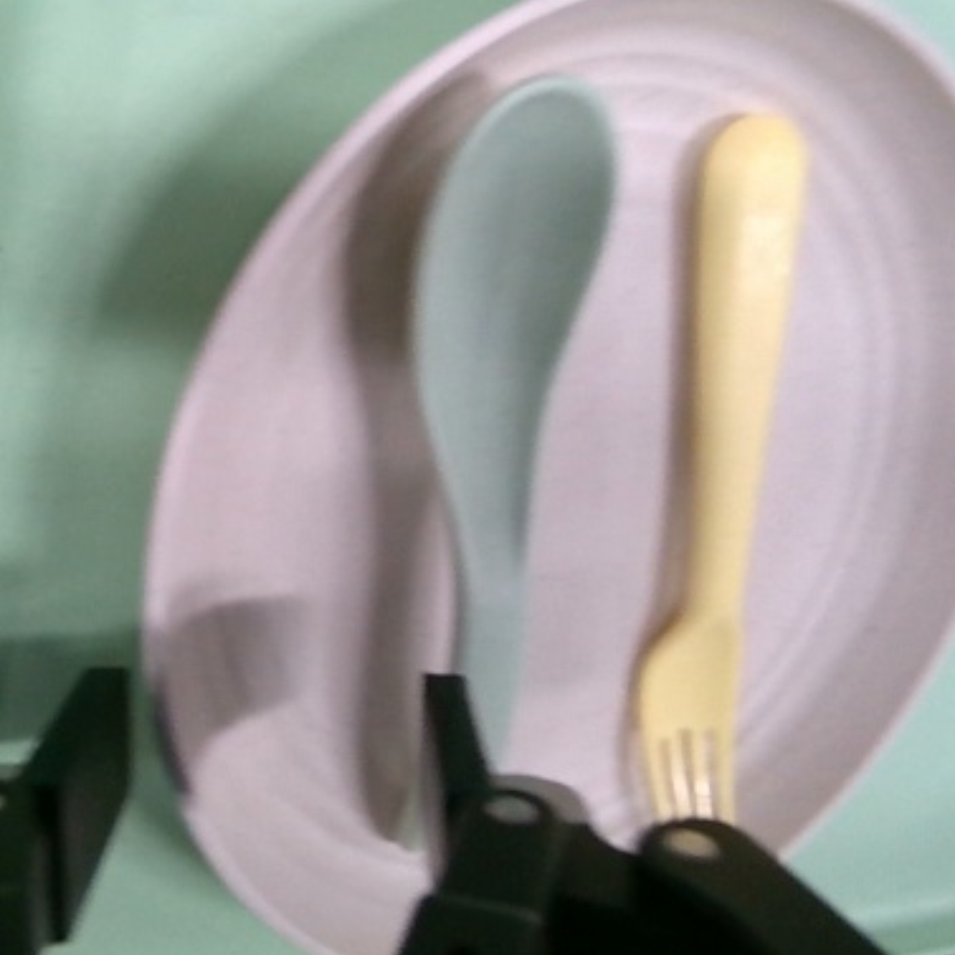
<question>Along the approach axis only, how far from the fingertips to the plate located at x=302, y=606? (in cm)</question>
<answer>0.9 cm</answer>
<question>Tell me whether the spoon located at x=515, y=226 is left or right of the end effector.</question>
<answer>right</answer>
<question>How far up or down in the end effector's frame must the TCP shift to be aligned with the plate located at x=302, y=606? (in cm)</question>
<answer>up: 2.4 cm</answer>
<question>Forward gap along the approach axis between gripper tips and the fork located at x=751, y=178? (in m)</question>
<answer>0.030 m</answer>
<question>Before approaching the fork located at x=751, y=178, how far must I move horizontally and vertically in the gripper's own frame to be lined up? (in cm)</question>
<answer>right: 8.9 cm, up: 10.0 cm</answer>
